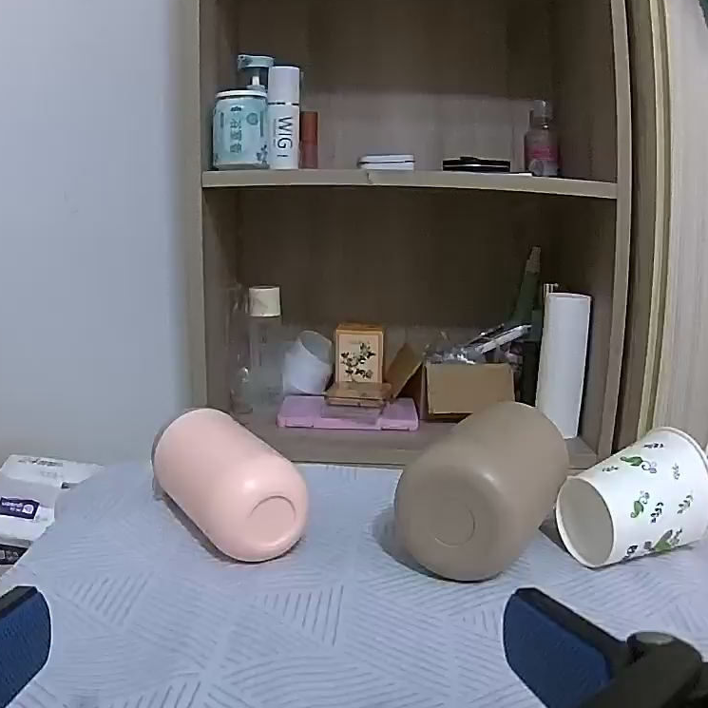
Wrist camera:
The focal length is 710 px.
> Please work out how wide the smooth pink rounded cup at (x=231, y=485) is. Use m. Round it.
~0.06 metres
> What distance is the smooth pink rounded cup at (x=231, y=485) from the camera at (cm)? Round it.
~36 centimetres
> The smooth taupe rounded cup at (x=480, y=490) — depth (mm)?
~327 millimetres
